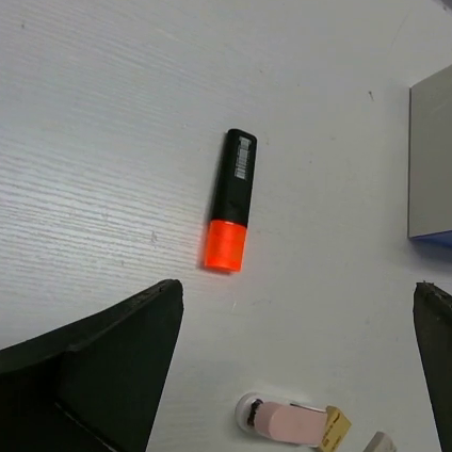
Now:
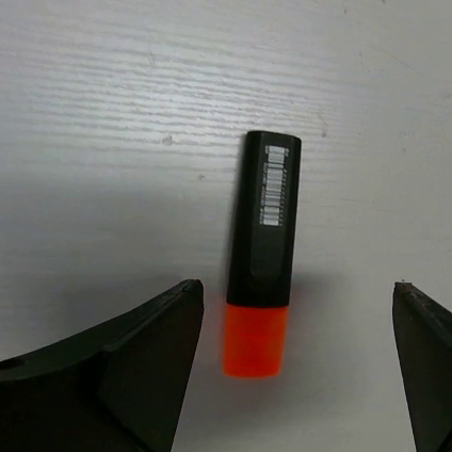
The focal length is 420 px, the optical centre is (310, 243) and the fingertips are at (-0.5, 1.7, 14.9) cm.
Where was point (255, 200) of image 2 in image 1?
[232, 165]
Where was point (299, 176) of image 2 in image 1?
[255, 158]
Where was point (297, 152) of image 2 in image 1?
[255, 147]
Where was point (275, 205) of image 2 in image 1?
[243, 168]
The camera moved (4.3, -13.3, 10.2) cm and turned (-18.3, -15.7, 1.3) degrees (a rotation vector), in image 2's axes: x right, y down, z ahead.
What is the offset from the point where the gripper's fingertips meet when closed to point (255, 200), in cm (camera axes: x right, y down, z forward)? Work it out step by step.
Same point in image 1: (232, 165)
Lens distortion: small
With the camera's turn undone = (232, 165) rotated by (18.3, 15.7, -1.3) degrees = (343, 14)
Parallax in y = 14 - 200 = -186 px
Pixels from centre = 14 - 243 = -229 px
Depth = (focal length * move down - pixels from centre * move ahead) / parallax = (420 * (-13.3) - (-229) * 10.2) / (-186) = (-5586 - (-2335.8)) / (-186) = -3250.2 / (-186) = 17.5 cm
Right of the camera = (x - centre x) * depth / focal length = (255 - 310) * 17.5 / 420 = -2.3 cm
Down from the camera = (y - centre y) * depth / focal length = (200 - 243) * 17.5 / 420 = -1.8 cm
From the fingertips = (right, down, depth) - fingertips = (-2.3, -1.8, 17.5) - (-0.5, 1.7, 14.9) = (-1.8, -3.5, 2.6) cm
Between the fingers? no
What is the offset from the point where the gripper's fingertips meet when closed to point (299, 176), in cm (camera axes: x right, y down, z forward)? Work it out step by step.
Same point in image 1: (255, 158)
Lens distortion: small
With the camera's turn undone = (255, 158) rotated by (18.3, 15.7, -1.3) degrees = (368, 2)
Parallax in y = 2 - 176 = -174 px
Pixels from centre = 2 - 243 = -241 px
Depth = (focal length * move down - pixels from centre * move ahead) / parallax = (420 * (-13.3) - (-241) * 10.2) / (-174) = (-5586 - (-2458.2)) / (-174) = -3127.8 / (-174) = 18.0 cm
Right of the camera = (x - centre x) * depth / focal length = (299 - 310) * 18.0 / 420 = -0.5 cm
Down from the camera = (y - centre y) * depth / focal length = (176 - 243) * 18.0 / 420 = -2.9 cm
From the fingertips = (right, down, depth) - fingertips = (-0.5, -2.9, 18.0) - (-0.5, 1.7, 14.9) = (0.0, -4.6, 3.1) cm
Between the fingers? no
